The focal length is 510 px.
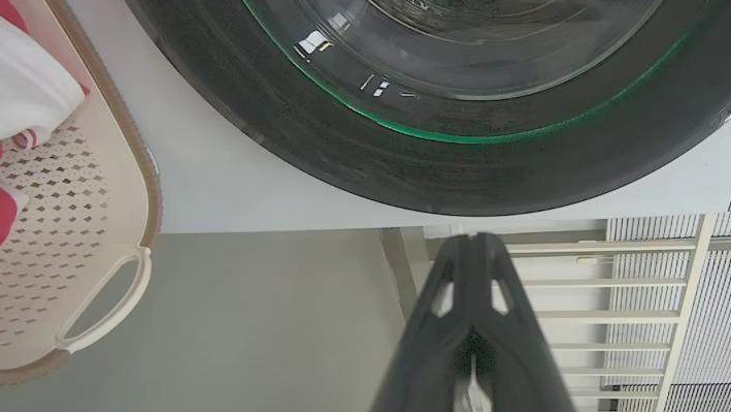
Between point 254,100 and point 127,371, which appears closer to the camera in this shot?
point 254,100

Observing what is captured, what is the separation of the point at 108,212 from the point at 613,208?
52.2 cm

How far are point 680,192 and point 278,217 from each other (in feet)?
1.429

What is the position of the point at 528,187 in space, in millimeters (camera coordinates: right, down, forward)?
(149, -18, 442)

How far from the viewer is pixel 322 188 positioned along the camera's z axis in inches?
19.72

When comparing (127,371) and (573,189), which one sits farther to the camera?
(127,371)

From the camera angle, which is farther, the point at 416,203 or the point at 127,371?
the point at 127,371

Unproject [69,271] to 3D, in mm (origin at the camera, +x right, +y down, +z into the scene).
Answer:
(-280, 62, 539)

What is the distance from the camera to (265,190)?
1.705 ft

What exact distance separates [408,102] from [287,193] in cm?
15.2

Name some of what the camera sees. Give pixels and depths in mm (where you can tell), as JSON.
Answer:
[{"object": "door", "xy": [472, 1], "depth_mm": 421}, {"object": "basket", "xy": [111, 311]}]

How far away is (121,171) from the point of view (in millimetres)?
532

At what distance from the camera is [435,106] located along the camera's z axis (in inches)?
17.90

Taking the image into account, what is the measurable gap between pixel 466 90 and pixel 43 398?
22.30 inches

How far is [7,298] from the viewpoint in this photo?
0.505 metres

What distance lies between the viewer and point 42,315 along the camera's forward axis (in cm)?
49.9

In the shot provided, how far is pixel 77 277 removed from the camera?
0.534 m

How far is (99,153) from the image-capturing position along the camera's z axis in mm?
523
